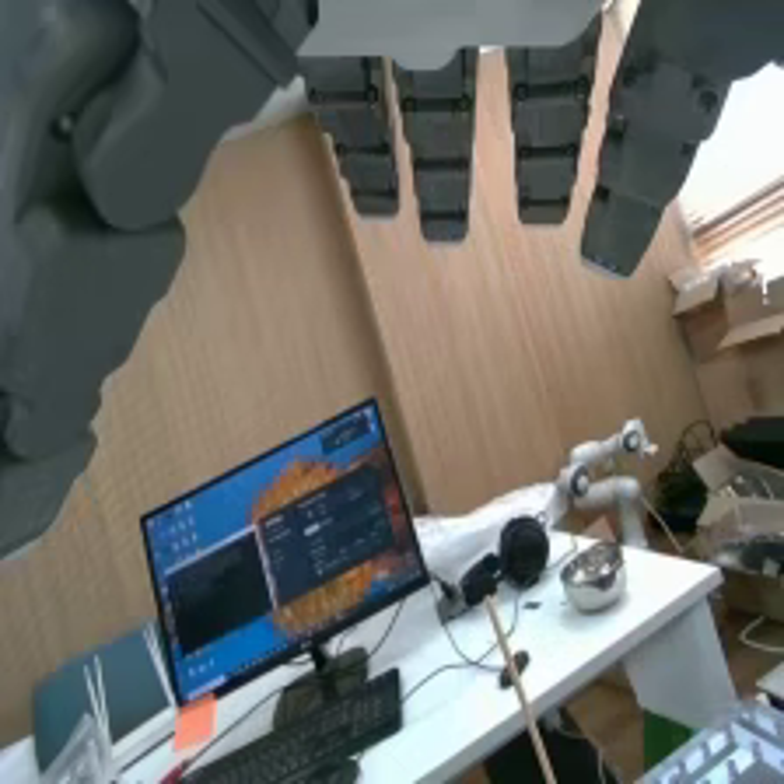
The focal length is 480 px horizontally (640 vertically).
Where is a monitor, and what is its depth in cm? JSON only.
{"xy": [260, 565], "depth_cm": 101.5}
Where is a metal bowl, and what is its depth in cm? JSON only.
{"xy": [593, 582], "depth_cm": 79.6}
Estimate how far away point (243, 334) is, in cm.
275.9
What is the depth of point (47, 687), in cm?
222.3
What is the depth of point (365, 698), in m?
0.862
